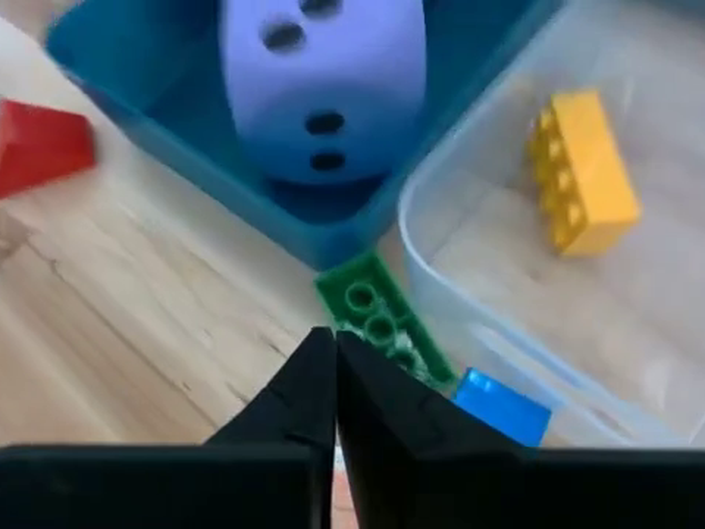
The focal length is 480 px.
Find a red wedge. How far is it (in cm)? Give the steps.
Location: (41, 147)
Edge pixels: (41, 186), (45, 105)
Size in the image = sqrt((45 - 41)^2 + (186 - 105)^2) = 81 px
Actual size: about 4.5 cm
Depth = focal length * actual size / size in the image = 480 * 4.5 / 81 = 26.7 cm
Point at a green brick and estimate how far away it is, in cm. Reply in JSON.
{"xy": [385, 315], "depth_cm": 19.8}
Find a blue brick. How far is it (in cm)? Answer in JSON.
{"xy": [503, 404], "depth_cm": 16.9}
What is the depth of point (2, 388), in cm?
23.4
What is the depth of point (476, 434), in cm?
6.1
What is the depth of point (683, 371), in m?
0.193
